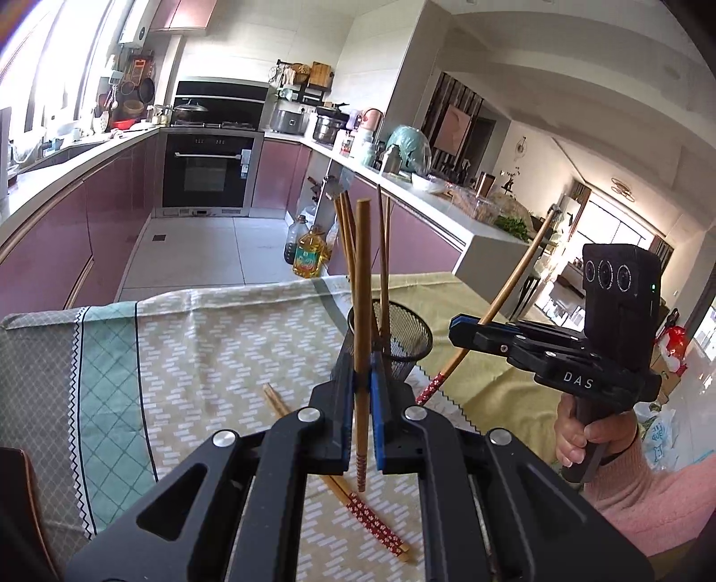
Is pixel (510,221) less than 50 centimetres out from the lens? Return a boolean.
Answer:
false
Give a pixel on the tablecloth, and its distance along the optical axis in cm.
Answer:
(215,340), 29.4 centimetres
